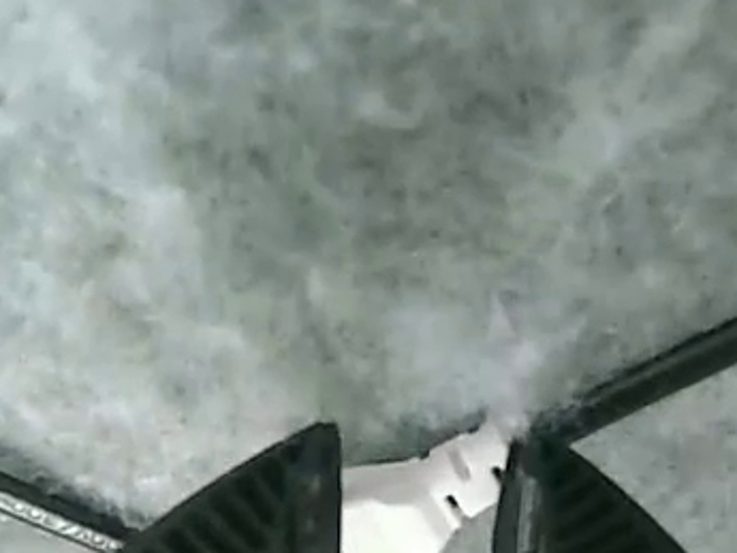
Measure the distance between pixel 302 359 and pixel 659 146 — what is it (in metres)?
0.05

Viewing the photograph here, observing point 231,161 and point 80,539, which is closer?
point 231,161

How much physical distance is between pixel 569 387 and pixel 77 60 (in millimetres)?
72

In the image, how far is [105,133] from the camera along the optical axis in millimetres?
116

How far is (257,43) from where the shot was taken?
0.11 meters

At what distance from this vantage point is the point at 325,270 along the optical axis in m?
0.12

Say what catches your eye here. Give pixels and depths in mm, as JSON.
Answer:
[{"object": "two-prong plug", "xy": [391, 543], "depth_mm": 128}]

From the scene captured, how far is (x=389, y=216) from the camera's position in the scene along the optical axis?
0.12 metres

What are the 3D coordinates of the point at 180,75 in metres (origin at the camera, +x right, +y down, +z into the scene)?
(-0.022, -0.023, 0.112)

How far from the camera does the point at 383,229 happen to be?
11.8cm

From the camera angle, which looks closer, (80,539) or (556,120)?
(556,120)

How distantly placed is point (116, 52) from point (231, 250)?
2.7 centimetres

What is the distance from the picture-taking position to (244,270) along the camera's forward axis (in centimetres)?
12.2

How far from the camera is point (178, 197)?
118mm

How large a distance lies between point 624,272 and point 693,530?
0.04 metres

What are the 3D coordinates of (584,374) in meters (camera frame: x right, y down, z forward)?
(0.028, 0.013, 0.124)

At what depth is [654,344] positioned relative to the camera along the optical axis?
0.12 meters
